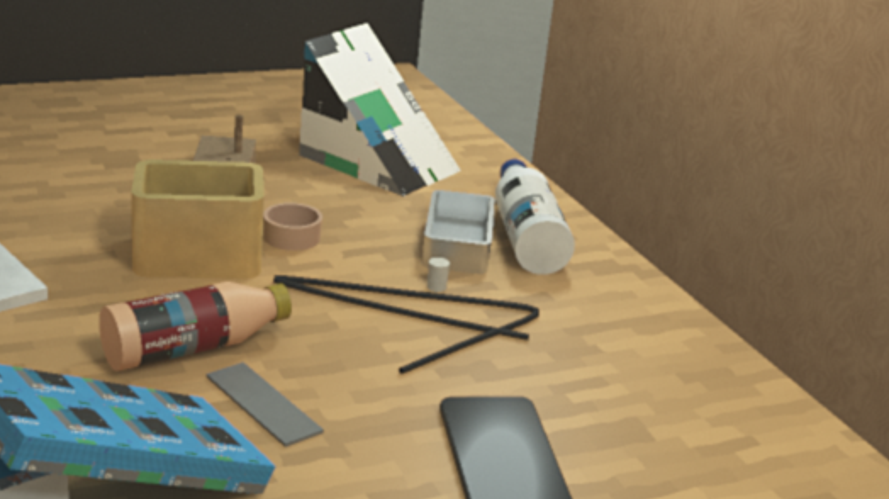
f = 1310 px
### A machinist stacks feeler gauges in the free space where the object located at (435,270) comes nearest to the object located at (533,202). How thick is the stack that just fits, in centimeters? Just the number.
7

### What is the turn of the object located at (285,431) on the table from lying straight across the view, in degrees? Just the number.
50

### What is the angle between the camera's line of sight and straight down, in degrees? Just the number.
64

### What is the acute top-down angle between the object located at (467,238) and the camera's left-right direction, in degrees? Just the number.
86

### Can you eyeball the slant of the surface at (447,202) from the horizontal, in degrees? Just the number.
90

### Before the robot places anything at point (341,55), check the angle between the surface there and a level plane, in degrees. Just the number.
42

